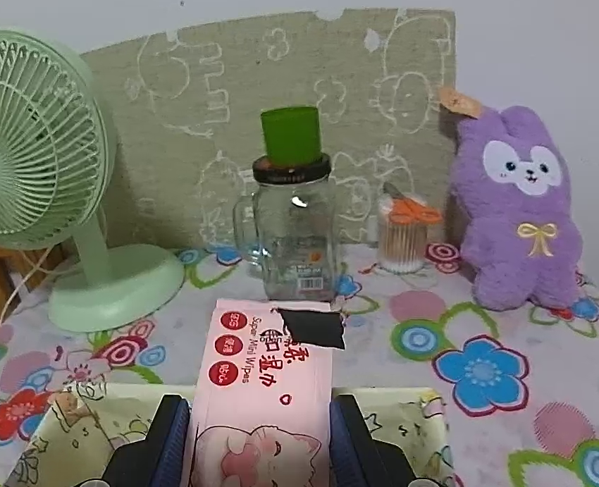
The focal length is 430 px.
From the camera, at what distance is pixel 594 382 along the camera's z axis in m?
0.29

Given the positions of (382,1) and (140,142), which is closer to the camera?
(382,1)

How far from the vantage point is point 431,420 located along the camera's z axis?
0.17 meters

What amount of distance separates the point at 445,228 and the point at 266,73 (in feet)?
0.92

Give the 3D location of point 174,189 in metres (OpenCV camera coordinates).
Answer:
(-0.158, -0.071, 0.539)

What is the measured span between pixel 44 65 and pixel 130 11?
0.22 metres

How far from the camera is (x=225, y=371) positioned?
0.396 ft

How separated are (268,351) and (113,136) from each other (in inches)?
11.26

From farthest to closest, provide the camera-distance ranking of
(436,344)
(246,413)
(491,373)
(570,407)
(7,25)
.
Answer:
(7,25) → (436,344) → (491,373) → (570,407) → (246,413)

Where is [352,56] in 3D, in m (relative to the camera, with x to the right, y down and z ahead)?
(0.062, -0.208, 0.450)

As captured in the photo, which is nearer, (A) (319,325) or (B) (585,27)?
(A) (319,325)

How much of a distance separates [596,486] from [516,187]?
0.900 feet

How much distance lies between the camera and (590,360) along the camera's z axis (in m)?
0.31

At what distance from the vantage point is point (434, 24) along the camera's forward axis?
0.42m

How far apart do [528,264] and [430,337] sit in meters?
0.12

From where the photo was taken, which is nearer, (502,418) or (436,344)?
(502,418)

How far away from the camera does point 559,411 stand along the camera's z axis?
0.27 m

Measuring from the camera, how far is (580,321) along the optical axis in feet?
1.19

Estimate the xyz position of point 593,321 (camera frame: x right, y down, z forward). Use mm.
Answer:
(299, 66, 360)

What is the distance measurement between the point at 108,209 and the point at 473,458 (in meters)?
0.53

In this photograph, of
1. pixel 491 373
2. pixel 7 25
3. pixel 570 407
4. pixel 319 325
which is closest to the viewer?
pixel 319 325

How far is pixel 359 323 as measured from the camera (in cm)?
39.3

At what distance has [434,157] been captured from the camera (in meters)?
0.49
